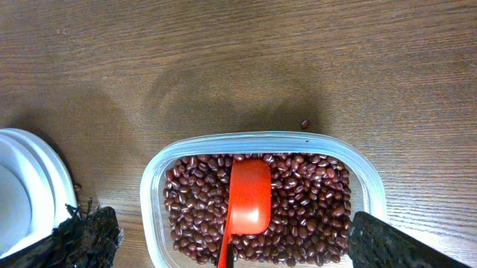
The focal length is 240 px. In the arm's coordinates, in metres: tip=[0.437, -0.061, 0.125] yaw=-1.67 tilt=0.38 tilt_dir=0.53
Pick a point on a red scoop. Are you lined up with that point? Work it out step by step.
Red scoop: at (250, 195)
Going straight down, the gripper lands at: (261, 172)
Error right in the image ≈ -0.005 m
Error up in the image ≈ -0.012 m
Image right, in the arm's axes = (cos(yaw), sin(yaw)) = (cos(-1.67), sin(-1.67)) = (-0.099, -0.995)
Image up, in the arm's axes = (-sin(yaw), cos(yaw)) = (0.995, -0.099)
Move = error right * image right + error up * image up = -0.005 * (-0.099, -0.995) + (-0.012) * (0.995, -0.099) = (-0.011, 0.006) m
New position = tip + move = (0.437, -0.061) + (-0.011, 0.006) = (0.426, -0.055) m
Length of the move = sqrt((-0.011)^2 + 0.006^2) = 0.013 m
Lined up (within 0.02 m)? 0.013 < 0.02, so yes
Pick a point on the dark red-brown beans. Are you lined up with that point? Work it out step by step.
Dark red-brown beans: at (313, 201)
Going straight down, the gripper lands at: (261, 172)
Error right in the image ≈ 0.037 m
Error up in the image ≈ -0.024 m
Image right, in the arm's axes = (cos(yaw), sin(yaw)) = (cos(-1.67), sin(-1.67)) = (-0.099, -0.995)
Image up, in the arm's axes = (-sin(yaw), cos(yaw)) = (0.995, -0.099)
Move = error right * image right + error up * image up = 0.037 * (-0.099, -0.995) + (-0.024) * (0.995, -0.099) = (-0.028, -0.034) m
New position = tip + move = (0.437, -0.061) + (-0.028, -0.034) = (0.409, -0.095) m
Length of the move = sqrt((-0.028)^2 + (-0.034)^2) = 0.044 m
Lined up (within 0.02 m)? 0.044 >= 0.02, so no
